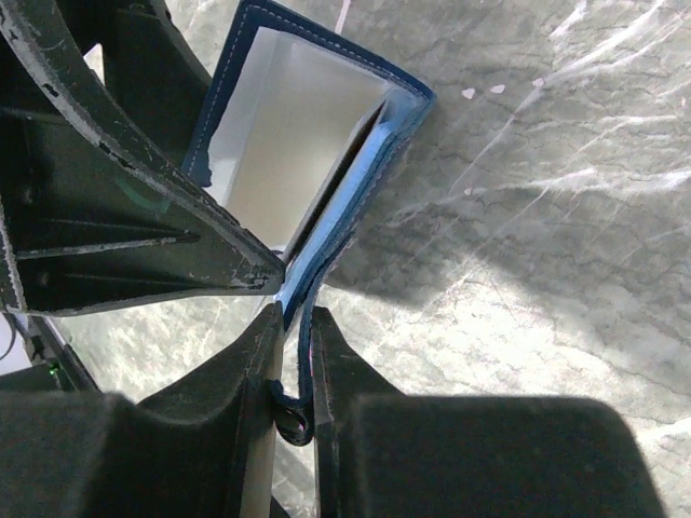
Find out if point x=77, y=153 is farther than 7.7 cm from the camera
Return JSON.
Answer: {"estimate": true}
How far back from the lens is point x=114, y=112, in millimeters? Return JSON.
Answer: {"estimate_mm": 113}
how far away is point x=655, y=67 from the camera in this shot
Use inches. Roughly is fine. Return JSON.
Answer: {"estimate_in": 5}
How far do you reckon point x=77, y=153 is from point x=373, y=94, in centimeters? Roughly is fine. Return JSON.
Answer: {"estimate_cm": 11}
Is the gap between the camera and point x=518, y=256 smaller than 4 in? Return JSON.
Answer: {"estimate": false}
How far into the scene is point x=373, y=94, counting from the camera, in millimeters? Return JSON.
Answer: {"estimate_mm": 180}
